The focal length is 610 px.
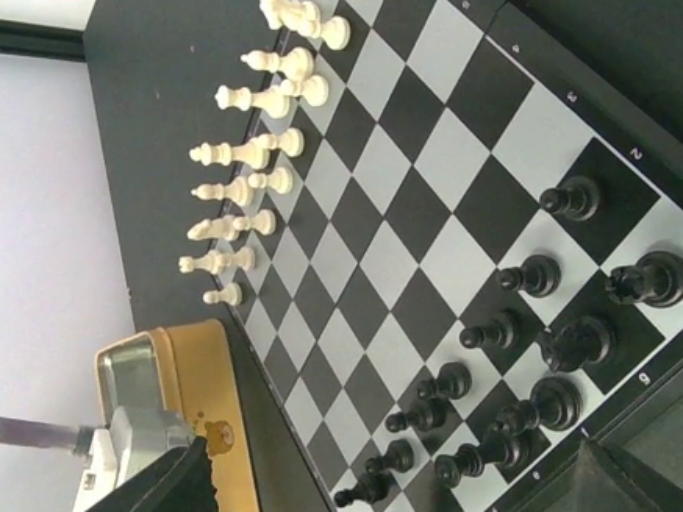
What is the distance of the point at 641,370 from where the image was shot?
192mm

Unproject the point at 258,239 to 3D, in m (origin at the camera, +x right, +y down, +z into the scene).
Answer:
(-0.052, -0.010, 0.394)

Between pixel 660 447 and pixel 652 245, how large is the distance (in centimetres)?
7.3

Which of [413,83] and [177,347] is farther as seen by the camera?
[177,347]

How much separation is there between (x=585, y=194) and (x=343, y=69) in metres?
0.154

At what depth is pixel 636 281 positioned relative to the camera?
165 millimetres

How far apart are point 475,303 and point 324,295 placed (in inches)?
4.37

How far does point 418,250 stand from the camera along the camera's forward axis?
27.4cm

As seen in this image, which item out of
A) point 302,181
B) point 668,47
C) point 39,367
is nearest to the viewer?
point 668,47

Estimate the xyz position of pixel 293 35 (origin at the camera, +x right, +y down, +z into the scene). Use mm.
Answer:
(-26, -122, 341)

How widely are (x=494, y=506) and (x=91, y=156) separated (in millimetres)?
693

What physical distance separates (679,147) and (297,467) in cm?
31.9

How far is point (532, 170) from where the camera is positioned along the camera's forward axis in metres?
0.221

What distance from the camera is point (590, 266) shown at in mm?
205

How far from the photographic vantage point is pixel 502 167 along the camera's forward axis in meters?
0.232

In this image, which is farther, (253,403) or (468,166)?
(253,403)

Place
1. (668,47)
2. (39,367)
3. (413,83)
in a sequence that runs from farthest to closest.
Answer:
(39,367), (413,83), (668,47)

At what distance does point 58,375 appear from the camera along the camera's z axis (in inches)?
27.14

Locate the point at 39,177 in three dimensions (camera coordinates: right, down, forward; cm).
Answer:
(-35.6, -9.3, 74.3)

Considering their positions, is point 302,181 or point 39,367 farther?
point 39,367

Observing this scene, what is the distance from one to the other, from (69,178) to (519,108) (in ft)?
2.196

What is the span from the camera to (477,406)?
0.251 m

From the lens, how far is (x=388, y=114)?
0.929 ft
